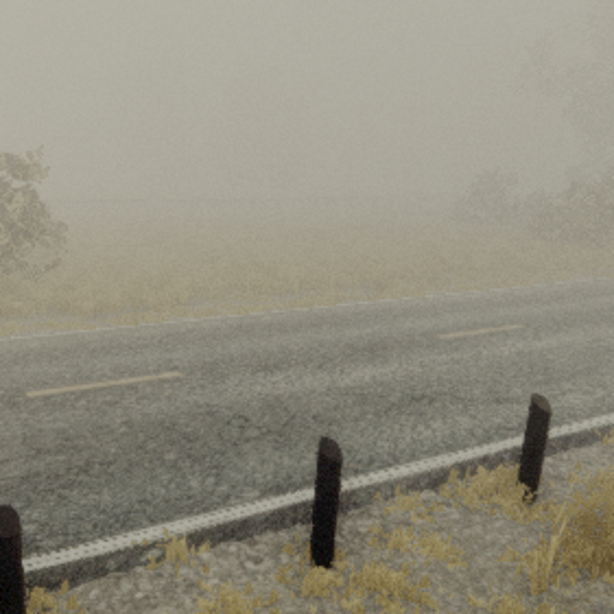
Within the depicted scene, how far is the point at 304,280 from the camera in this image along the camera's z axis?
19.2m

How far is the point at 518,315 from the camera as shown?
15.4m

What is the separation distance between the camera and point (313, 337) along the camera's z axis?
12.4 metres

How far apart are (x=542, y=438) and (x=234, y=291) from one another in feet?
40.5

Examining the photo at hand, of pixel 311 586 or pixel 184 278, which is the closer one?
pixel 311 586

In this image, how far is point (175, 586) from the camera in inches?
200

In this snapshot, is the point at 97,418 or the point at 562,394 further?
the point at 562,394

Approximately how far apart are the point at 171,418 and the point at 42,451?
168cm

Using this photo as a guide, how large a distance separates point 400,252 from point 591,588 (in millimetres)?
21036

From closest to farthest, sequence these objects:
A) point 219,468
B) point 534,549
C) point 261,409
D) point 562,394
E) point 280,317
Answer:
point 534,549 → point 219,468 → point 261,409 → point 562,394 → point 280,317

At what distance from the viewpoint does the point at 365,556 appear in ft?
19.3

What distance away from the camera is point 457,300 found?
17.2 metres

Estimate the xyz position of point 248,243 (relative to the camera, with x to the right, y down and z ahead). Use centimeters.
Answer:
(-249, -239, 2782)

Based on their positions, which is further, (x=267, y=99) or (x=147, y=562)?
(x=267, y=99)

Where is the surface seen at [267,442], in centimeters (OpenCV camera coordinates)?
(-46, 149, 759)

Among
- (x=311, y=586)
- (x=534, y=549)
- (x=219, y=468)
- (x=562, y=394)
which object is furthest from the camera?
(x=562, y=394)

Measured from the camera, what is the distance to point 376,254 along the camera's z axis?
81.9 ft

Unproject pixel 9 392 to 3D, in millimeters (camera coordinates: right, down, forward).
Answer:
(-3803, 1082, 8335)

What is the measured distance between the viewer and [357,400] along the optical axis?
9.19 metres

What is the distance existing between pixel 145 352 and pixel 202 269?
10.5 metres

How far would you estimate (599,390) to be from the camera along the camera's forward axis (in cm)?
1064
